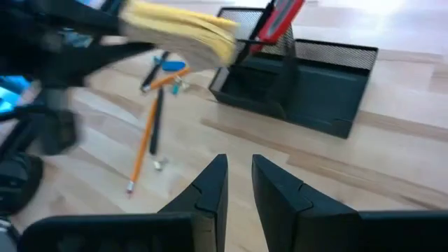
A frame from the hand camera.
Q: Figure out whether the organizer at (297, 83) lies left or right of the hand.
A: right
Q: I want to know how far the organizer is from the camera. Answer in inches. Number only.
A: 13.6
